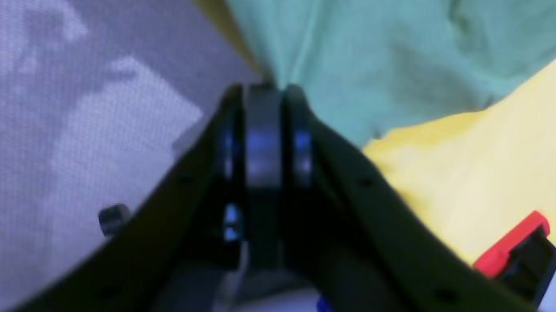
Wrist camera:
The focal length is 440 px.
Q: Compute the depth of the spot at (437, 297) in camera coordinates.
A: 59 millimeters
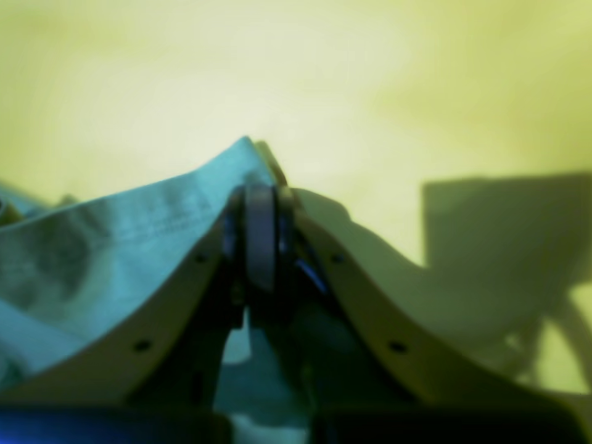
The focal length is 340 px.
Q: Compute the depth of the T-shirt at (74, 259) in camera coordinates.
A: 149 millimeters
